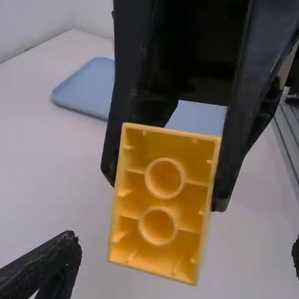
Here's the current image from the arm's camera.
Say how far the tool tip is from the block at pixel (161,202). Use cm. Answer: 2.4 cm
